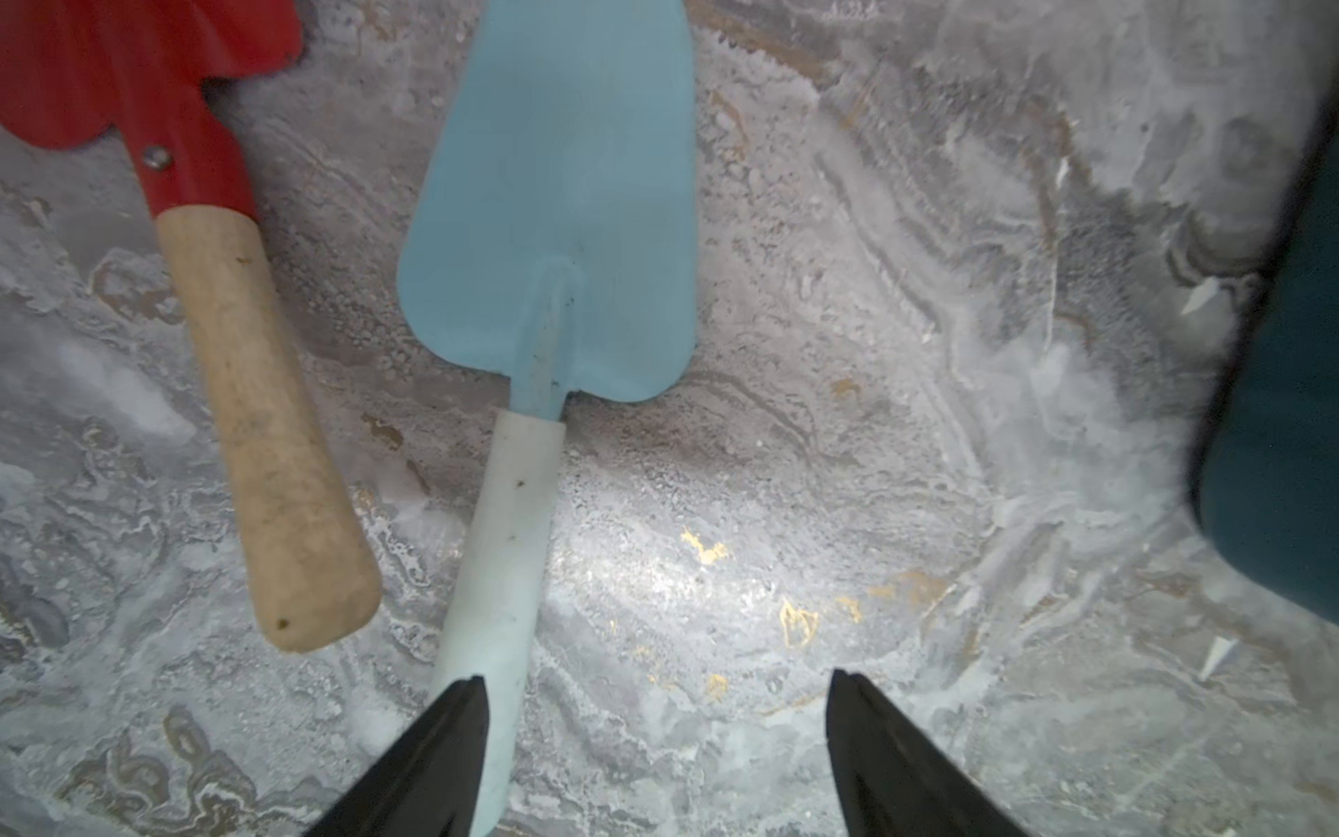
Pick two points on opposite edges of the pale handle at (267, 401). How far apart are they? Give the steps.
Real span ≈ 8.9 cm
Opposite edges: (217, 207), (329, 642)
Span in pixels = √((329 − 217)² + (642 − 207)²) = 449 px
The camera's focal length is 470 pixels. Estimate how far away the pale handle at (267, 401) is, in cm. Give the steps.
Distance = focal length × real span ÷ span in pixels = 470 × 8.9 ÷ 449 = 9.3 cm
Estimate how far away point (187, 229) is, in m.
0.097
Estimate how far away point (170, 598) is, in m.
0.131
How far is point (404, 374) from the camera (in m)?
0.123
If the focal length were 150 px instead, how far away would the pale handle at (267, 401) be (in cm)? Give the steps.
Distance = focal length × real span ÷ span in pixels = 150 × 8.9 ÷ 449 = 3.0 cm
